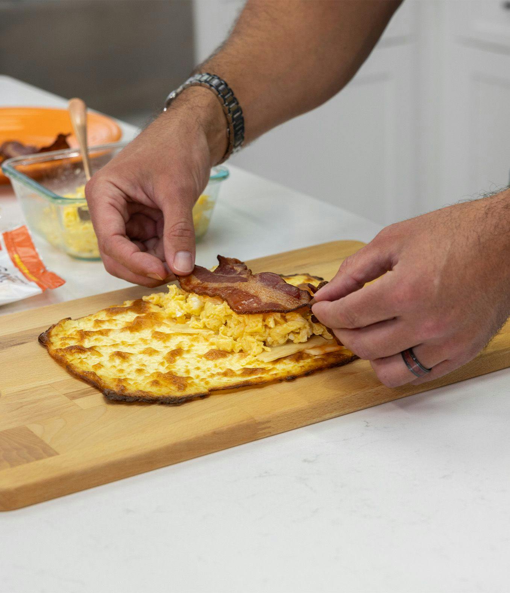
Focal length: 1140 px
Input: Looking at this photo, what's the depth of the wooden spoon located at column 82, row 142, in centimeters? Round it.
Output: around 104 centimeters
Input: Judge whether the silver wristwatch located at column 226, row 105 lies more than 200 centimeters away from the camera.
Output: no
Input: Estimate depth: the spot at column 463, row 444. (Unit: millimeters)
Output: around 706 millimeters
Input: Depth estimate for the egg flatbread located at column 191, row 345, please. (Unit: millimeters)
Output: around 801 millimeters
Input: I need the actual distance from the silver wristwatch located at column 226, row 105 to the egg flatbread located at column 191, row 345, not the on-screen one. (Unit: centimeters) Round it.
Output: around 27 centimeters
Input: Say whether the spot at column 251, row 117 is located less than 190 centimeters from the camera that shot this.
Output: yes
